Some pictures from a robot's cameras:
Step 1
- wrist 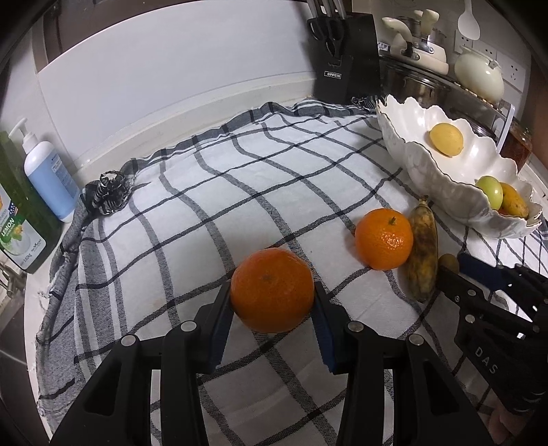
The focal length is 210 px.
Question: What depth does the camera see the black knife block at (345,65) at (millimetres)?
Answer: 292 mm.

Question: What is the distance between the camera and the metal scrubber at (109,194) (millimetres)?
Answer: 208 mm.

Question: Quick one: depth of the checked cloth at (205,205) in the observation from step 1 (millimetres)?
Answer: 204 mm.

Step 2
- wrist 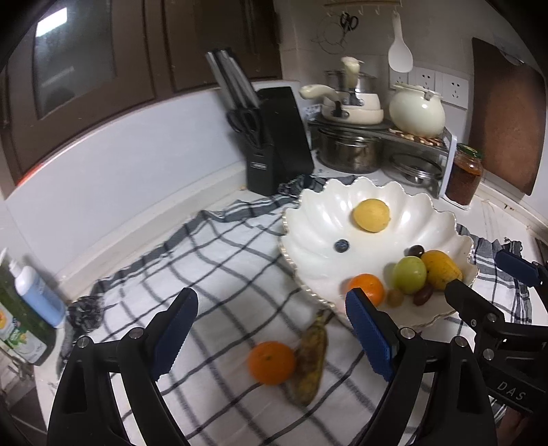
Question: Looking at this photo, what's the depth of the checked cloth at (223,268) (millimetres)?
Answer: 315 mm.

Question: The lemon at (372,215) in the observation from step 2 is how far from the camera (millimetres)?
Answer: 301 mm.

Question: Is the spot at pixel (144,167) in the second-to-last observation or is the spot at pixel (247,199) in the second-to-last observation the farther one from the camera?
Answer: The spot at pixel (144,167) in the second-to-last observation.

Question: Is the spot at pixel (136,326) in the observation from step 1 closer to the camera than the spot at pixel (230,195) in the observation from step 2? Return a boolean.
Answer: True

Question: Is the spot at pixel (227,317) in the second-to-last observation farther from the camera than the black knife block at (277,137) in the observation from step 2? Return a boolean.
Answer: False

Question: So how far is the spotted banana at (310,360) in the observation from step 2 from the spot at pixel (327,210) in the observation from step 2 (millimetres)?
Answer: 240 mm.

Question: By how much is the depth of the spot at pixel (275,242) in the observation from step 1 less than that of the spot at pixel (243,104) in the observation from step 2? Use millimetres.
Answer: 168 mm.

